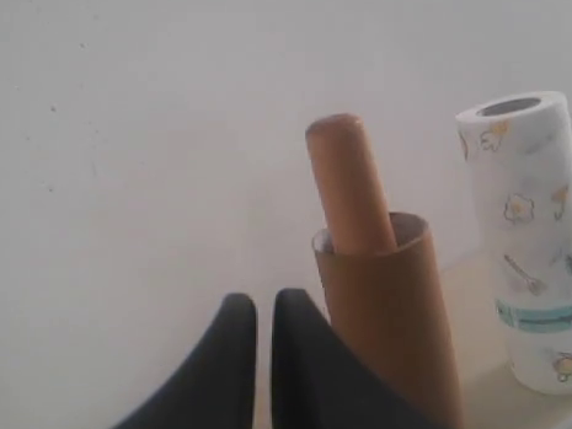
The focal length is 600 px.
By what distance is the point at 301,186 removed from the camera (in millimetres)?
644

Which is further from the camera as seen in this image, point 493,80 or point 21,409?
point 493,80

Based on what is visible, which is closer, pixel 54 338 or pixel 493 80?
pixel 54 338

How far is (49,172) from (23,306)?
0.387 feet

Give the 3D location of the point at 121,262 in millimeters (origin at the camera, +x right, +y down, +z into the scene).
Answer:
(-153, 45, 558)

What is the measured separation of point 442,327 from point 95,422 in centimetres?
41.9

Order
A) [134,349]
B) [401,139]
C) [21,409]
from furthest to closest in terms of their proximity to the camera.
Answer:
[401,139], [134,349], [21,409]

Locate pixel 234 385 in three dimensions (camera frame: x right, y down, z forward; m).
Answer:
(-0.007, 0.023, 0.081)

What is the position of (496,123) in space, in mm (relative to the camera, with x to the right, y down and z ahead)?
(158, -69, 463)

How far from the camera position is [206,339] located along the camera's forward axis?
9.5 centimetres

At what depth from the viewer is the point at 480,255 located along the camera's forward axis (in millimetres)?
789

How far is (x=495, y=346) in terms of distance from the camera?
603 millimetres

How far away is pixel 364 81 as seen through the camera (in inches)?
26.03

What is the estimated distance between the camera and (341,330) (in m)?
0.259

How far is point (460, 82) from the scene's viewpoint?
2.390 feet

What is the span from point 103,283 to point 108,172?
10.2cm

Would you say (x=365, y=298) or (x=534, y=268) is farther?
(x=534, y=268)

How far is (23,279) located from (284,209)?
10.33 inches

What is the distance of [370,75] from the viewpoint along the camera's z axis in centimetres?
66.5

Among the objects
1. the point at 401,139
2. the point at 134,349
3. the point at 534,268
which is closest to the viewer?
the point at 534,268

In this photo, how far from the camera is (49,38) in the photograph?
1.639 ft

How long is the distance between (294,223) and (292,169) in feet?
0.192

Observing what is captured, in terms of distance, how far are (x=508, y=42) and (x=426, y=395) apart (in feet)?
2.022
